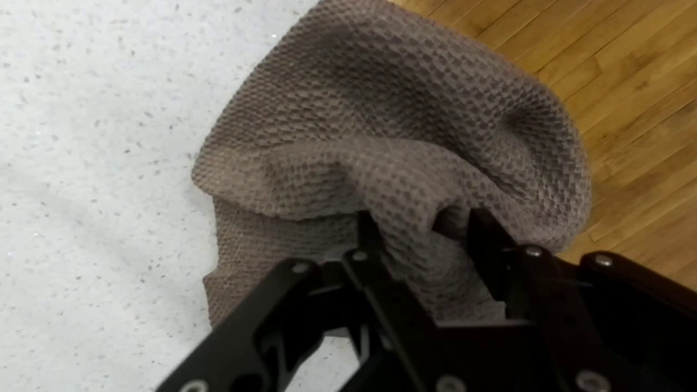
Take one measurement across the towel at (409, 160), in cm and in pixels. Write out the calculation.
Physical size ≈ 17.4 cm
Opposite edges: (193, 166), (585, 156)
Apparent size = sqrt((585 - 193)^2 + (166 - 156)^2) = 392 px
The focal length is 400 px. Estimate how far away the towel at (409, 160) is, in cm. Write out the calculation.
Distance = focal length * physical size / apparent size = 400 * 17.4 / 392 = 17.8 cm
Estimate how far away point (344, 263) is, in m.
0.124
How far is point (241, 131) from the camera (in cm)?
17.6
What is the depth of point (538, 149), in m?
0.168
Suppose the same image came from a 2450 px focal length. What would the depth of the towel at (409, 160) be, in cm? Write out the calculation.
Distance = focal length * physical size / apparent size = 2450 * 17.4 / 392 = 108.8 cm
